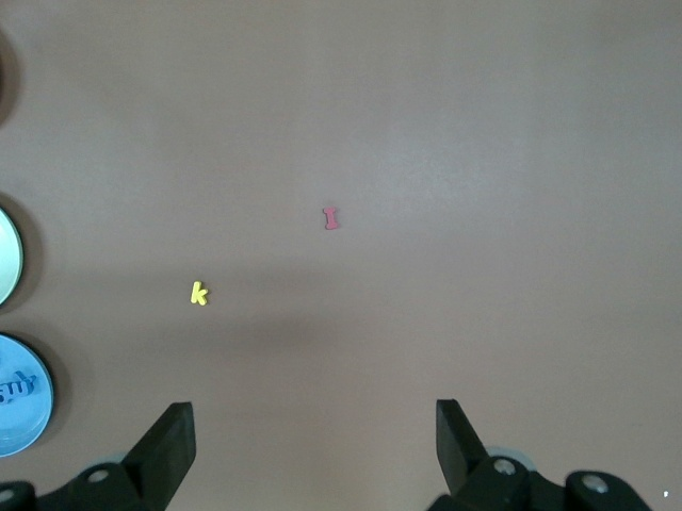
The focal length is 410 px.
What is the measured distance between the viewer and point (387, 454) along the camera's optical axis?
2.105ft

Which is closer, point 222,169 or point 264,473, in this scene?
point 222,169

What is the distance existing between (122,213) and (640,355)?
2.644 feet

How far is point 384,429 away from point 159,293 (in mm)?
403

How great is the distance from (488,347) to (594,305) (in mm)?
167

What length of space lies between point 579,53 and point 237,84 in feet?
1.584

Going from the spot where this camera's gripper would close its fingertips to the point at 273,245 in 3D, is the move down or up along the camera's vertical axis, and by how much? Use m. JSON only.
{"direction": "up", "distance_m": 0.077}

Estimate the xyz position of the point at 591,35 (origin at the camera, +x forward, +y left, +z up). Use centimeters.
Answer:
(56.8, -34.6, 30.8)

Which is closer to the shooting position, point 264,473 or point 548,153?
point 548,153

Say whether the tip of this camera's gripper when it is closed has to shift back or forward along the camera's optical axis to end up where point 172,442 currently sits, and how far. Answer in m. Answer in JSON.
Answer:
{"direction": "back", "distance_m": 0.035}

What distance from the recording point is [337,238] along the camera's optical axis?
0.608 m

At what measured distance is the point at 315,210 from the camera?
0.604m

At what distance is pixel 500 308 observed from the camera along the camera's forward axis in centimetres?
61.3

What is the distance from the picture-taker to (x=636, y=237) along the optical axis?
0.596 metres

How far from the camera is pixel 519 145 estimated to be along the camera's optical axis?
0.586 metres

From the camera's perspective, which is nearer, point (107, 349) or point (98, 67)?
point (98, 67)

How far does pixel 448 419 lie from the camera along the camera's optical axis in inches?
5.15

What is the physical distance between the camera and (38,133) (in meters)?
0.600

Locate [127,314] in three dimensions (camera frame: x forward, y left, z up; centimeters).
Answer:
(62.7, 33.0, -8.8)

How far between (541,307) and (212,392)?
0.517 meters

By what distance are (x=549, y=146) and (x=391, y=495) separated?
0.583 metres

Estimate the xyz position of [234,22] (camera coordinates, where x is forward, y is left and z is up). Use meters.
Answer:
(0.576, 0.153, 0.331)

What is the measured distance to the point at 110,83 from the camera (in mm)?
590

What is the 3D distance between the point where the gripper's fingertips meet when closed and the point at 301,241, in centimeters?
45.6

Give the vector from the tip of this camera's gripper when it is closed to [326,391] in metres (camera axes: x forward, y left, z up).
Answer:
(0.469, 0.015, -0.146)
